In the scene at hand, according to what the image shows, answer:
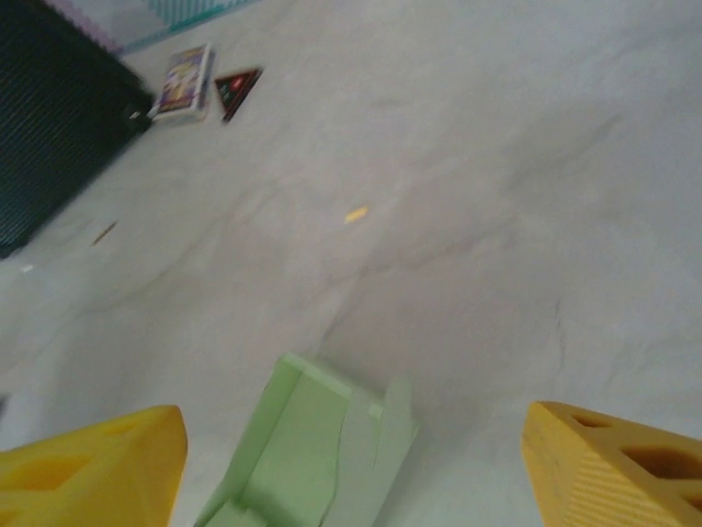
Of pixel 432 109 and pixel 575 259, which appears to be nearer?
pixel 575 259

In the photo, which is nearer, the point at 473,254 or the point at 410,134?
the point at 473,254

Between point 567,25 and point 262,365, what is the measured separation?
365 mm

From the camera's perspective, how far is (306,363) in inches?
13.23

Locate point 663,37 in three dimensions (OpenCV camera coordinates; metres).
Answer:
(0.224, -0.161, 0.303)

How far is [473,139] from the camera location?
0.34 meters

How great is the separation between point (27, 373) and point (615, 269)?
58.5 centimetres

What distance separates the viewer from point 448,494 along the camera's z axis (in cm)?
28.0

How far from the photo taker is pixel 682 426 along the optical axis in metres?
0.24

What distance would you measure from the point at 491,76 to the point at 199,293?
322 millimetres

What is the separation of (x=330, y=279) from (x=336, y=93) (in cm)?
18.2

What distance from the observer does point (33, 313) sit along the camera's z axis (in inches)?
19.94

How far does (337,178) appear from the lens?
0.38 m

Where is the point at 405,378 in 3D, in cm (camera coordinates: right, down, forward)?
(4.3, 8.2, 31.2)

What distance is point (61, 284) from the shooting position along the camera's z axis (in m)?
0.50

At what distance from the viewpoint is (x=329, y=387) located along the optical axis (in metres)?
0.33

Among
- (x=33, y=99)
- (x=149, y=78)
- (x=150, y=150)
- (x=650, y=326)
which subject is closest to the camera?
(x=650, y=326)
